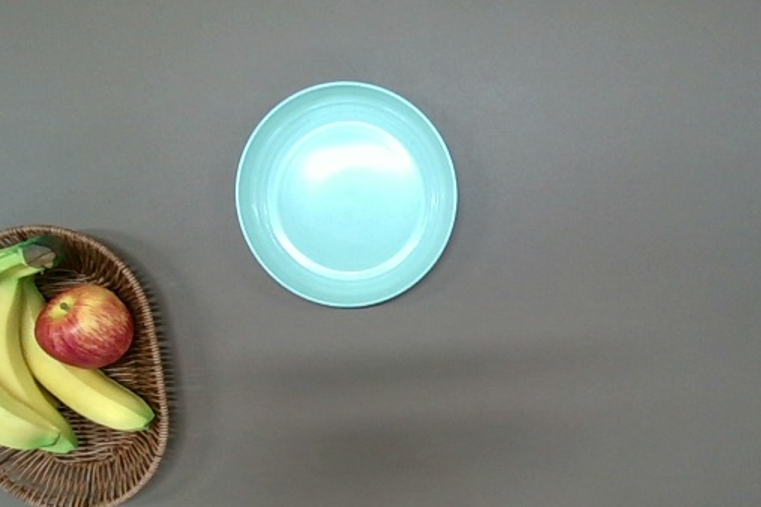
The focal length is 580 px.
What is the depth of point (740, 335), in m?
0.546
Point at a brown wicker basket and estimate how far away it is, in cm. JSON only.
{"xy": [87, 479], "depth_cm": 57.5}
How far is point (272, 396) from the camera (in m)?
0.573
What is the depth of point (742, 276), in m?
0.538
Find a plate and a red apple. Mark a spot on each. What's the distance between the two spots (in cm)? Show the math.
Plate: at (344, 177), depth: about 53.4 cm
Red apple: at (84, 324), depth: about 49.2 cm
Difference across the image: about 25.6 cm
Depth difference = 53.4 - 49.2 = 4.2 cm
Distance = sqrt(difference across the image^2 + depth difference^2) = sqrt(25.6^2 + 4.2^2) = 25.9 cm
